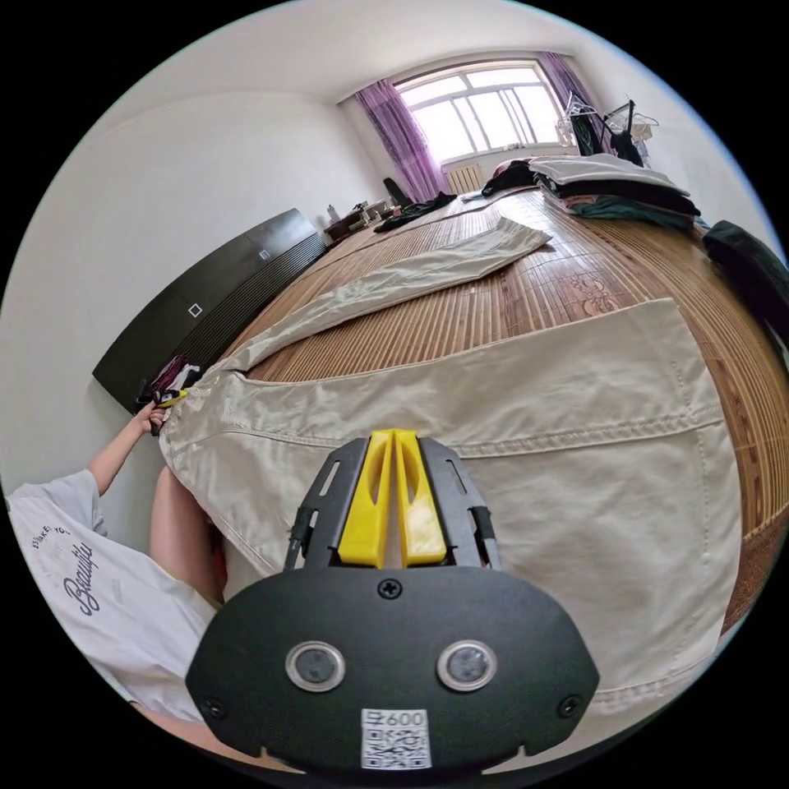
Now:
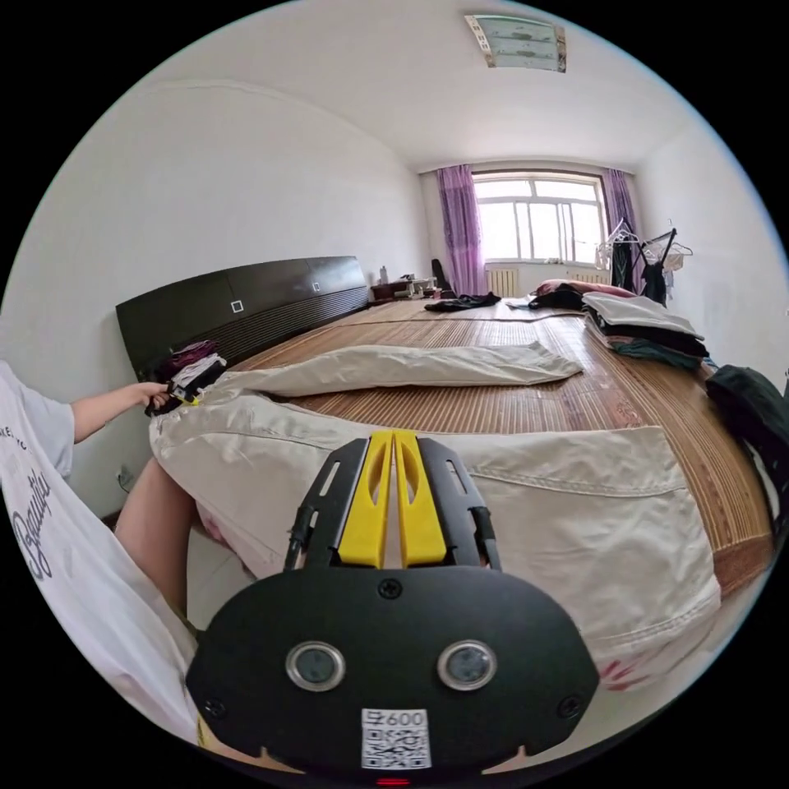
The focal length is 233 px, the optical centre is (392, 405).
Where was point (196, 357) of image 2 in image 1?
[172, 376]
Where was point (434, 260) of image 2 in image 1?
[386, 180]
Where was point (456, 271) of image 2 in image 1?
[412, 183]
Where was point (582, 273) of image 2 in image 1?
[547, 153]
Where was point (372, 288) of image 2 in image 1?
[326, 231]
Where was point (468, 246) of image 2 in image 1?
[416, 155]
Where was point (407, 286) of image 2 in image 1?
[360, 215]
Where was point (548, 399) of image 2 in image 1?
[481, 291]
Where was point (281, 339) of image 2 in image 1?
[250, 318]
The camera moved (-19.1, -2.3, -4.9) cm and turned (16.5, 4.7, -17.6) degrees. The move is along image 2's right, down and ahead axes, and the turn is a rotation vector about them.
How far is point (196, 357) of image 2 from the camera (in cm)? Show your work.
Match in image 1: (172, 376)
Lens distortion: too large to triangulate
Estimated depth ~ 90.1 cm
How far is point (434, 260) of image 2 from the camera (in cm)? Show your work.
Match in image 1: (386, 180)
Lens distortion: too large to triangulate
Estimated depth ~ 449.6 cm
